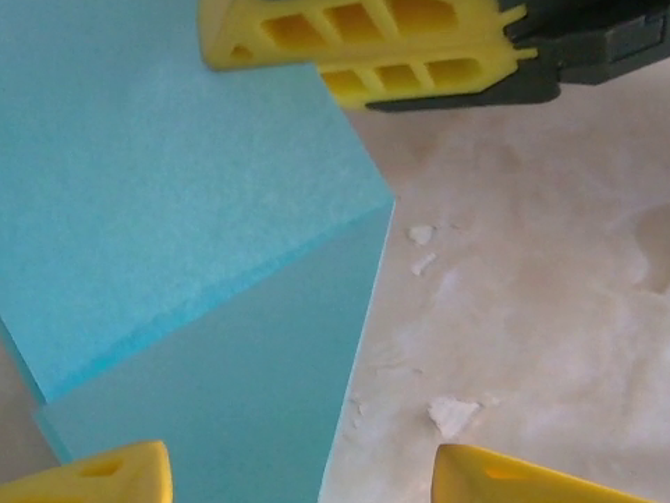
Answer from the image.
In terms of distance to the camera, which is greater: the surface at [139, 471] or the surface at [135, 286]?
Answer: the surface at [135, 286]
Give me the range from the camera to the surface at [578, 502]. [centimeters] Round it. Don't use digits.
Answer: seven centimetres
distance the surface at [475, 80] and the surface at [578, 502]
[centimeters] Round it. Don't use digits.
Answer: seven centimetres
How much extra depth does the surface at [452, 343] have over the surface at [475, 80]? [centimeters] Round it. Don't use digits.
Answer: seven centimetres
